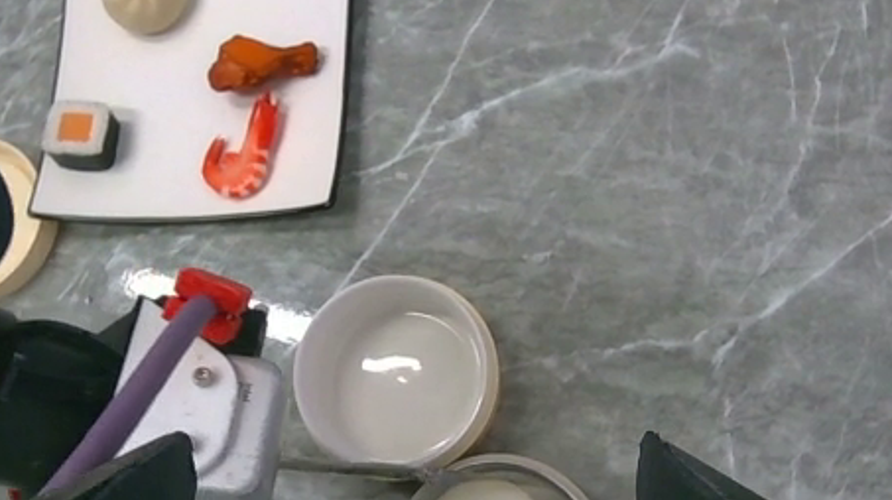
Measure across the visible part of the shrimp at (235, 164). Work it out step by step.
Real size ≈ 6.2 cm
Opposite edges: (212, 188), (279, 122)
Size in pixels = √((279 - 212)² + (188 - 122)²) = 94 px
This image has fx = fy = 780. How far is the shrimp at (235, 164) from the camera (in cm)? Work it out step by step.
Depth = focal length × real size / size in pixels = 780 × 6.2 / 94 = 51.4 cm
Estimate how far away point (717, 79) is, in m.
0.481
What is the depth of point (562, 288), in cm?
47.5
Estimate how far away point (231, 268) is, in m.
0.514
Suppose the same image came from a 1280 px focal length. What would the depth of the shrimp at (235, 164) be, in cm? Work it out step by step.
Depth = focal length × real size / size in pixels = 1280 × 6.2 / 94 = 84.4 cm
